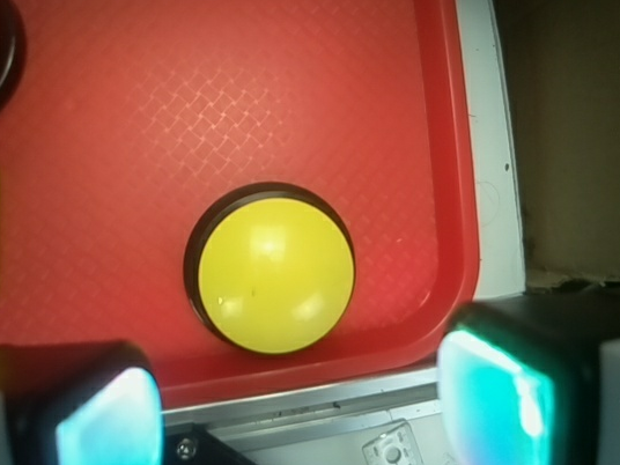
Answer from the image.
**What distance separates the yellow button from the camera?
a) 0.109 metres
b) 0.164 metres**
b

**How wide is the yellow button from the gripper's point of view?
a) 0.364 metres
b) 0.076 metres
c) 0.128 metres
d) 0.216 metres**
b

